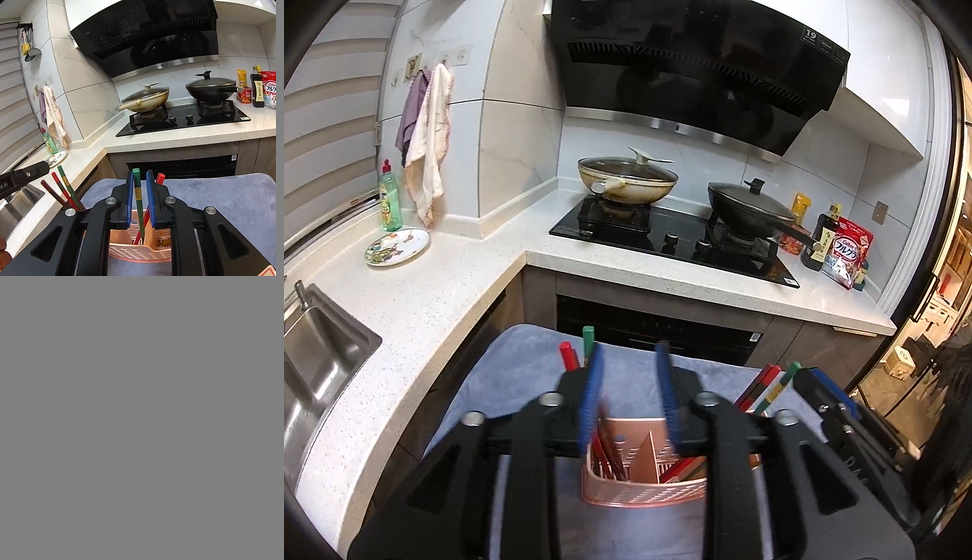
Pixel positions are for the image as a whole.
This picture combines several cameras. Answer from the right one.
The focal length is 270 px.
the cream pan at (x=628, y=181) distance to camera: 68.4cm
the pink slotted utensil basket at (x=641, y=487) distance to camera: 17.0cm
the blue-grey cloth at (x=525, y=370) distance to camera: 39.2cm
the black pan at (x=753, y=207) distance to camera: 67.7cm
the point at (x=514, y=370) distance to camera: 38.5cm
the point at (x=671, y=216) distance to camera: 99.9cm
